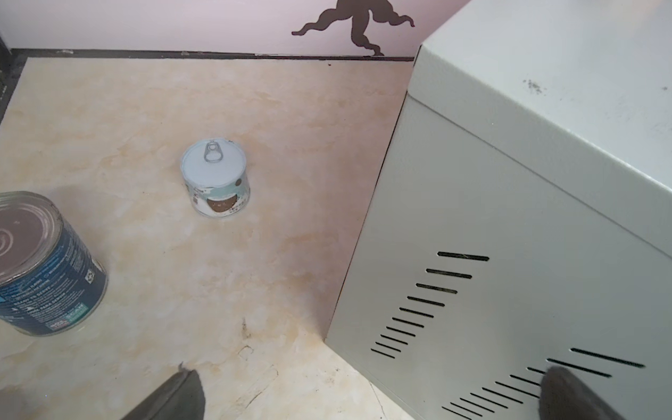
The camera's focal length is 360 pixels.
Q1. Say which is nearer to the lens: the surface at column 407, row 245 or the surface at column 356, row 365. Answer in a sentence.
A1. For the surface at column 407, row 245 versus the surface at column 356, row 365, closer to the camera is the surface at column 407, row 245.

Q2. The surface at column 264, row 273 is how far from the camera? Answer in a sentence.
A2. From the lens, the surface at column 264, row 273 is about 44.4 cm away.

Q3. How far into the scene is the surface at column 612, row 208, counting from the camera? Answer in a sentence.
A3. From the lens, the surface at column 612, row 208 is about 11.3 cm away.

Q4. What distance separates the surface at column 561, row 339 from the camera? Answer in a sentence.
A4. The camera depth at the surface at column 561, row 339 is 16.9 cm.

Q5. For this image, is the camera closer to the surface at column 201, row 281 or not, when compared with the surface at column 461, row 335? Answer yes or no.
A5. no

